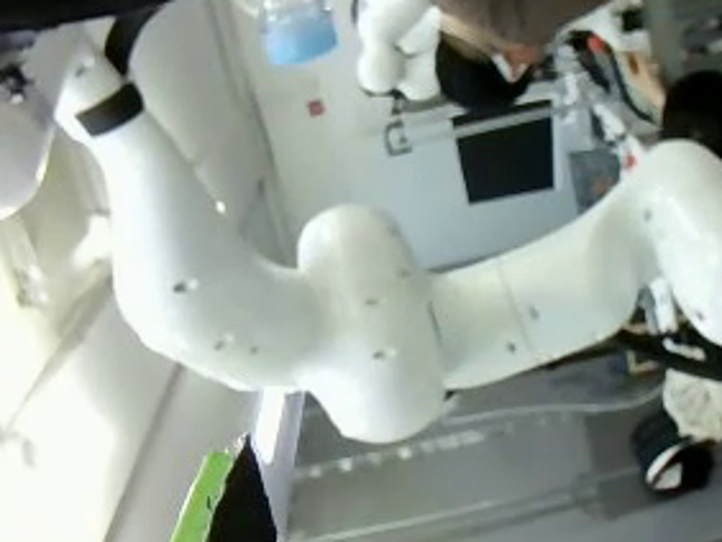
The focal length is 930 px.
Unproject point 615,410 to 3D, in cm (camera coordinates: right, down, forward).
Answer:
(134.7, 76.0, 485.4)

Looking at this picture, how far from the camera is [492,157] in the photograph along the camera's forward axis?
3.20 m

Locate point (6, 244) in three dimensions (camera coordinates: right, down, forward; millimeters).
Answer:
(-1097, -70, 2754)

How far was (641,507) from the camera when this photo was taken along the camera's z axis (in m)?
4.34

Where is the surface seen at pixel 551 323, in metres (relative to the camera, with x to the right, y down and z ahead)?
(0.178, 0.050, 0.870)

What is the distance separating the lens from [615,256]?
2.820 feet

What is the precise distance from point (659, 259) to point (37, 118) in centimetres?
56.8

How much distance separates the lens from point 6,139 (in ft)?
1.68

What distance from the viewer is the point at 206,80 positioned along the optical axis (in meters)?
5.38

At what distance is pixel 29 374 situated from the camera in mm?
2751

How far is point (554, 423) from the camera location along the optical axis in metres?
4.99

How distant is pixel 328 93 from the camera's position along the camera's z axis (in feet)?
19.89

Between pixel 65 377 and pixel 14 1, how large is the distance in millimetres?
2714

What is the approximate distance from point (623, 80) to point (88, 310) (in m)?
1.95

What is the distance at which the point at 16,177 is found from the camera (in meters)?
0.53

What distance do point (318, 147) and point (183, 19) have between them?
140.5cm
